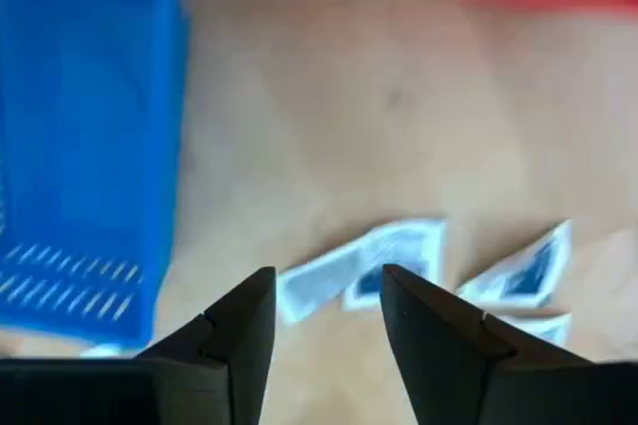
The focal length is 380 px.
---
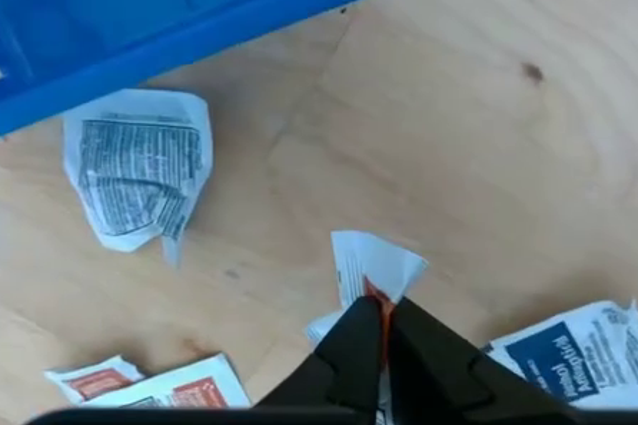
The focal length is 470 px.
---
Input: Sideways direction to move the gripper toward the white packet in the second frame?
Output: left
